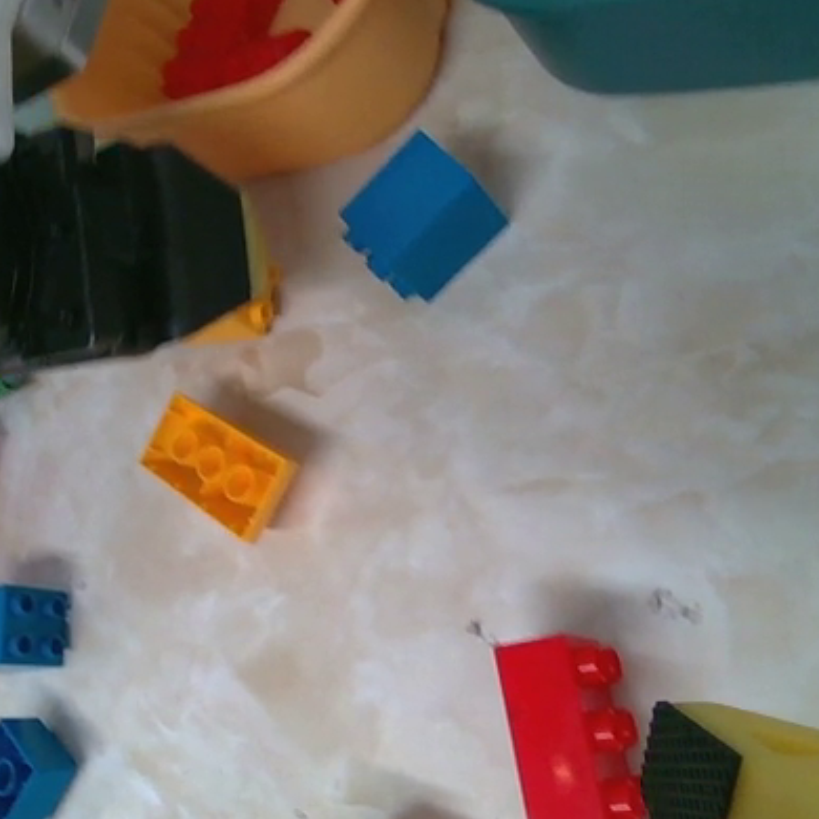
From the viewpoint of someone standing in front of the camera but facing away from the lens, on which side, left or right, does the orange brick at (217, 463) sit relative to the long red brick at (578, 771)?
A. right
B. left
-> B
If the camera image were flipped horizontally, on which side of the long red brick at (578, 771) would the orange brick at (217, 463) appear, left or right?
A. left
B. right
-> B
First claim: the long red brick at (578, 771) is closer to the camera than the orange brick at (217, 463). Second claim: the orange brick at (217, 463) is closer to the camera than the long red brick at (578, 771). Which should be rejected, the second claim or the first claim?
A. the first claim
B. the second claim
-> B
